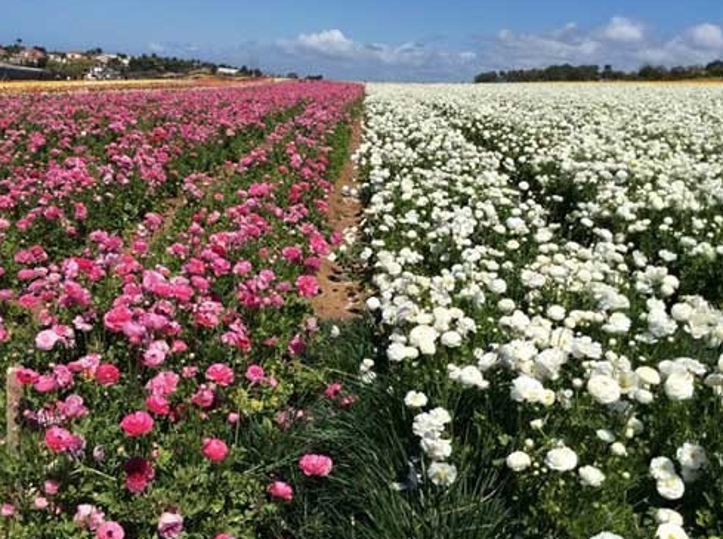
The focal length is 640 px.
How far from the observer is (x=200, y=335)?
178 inches

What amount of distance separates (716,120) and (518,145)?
8.54 meters

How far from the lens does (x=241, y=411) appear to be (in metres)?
3.93

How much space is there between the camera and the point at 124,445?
10.6ft

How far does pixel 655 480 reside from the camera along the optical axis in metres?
3.04

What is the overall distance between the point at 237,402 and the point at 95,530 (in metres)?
1.17

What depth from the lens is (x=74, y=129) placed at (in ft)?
41.3

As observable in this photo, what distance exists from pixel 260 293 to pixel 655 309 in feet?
9.11

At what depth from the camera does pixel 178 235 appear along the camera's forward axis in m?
6.66

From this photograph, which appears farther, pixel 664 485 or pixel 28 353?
pixel 28 353

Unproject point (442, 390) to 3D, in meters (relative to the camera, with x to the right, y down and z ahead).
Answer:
(0.46, 0.69, 3.68)

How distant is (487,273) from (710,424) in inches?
91.4

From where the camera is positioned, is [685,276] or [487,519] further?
[685,276]

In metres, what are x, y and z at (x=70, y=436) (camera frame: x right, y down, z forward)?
(-1.25, 0.72, 2.75)

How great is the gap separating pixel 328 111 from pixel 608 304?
60.6 feet

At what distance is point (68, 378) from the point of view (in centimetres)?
323

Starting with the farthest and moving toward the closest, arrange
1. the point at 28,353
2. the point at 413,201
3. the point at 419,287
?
the point at 413,201 → the point at 419,287 → the point at 28,353

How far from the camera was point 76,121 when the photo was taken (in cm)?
1432

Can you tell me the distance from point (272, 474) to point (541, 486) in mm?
1501

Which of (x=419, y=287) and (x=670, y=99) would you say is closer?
(x=419, y=287)

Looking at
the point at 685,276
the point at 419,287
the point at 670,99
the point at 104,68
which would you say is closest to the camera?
the point at 419,287

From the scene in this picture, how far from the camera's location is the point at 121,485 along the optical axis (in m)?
3.04

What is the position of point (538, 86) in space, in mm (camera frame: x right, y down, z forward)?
(14813, -15329, 53795)
